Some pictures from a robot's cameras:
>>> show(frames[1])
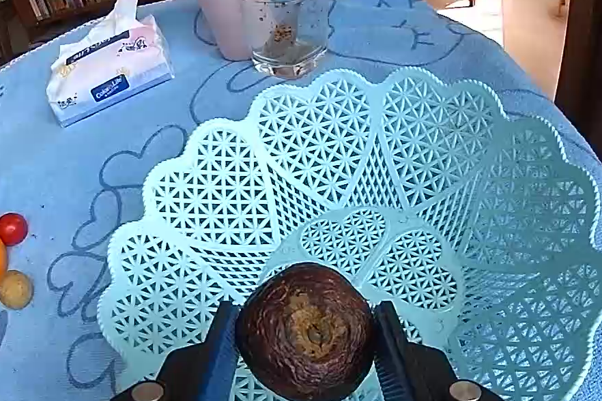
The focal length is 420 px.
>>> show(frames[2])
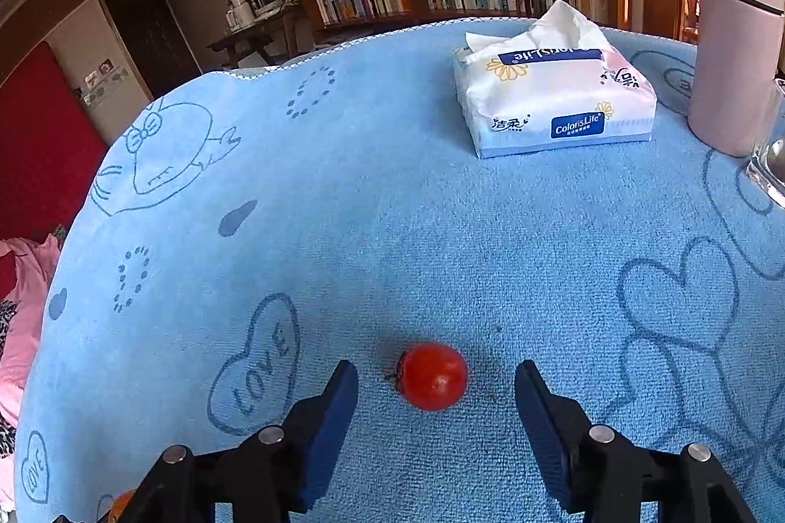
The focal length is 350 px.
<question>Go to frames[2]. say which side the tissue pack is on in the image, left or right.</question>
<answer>right</answer>
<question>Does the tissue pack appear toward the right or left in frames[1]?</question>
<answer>left</answer>
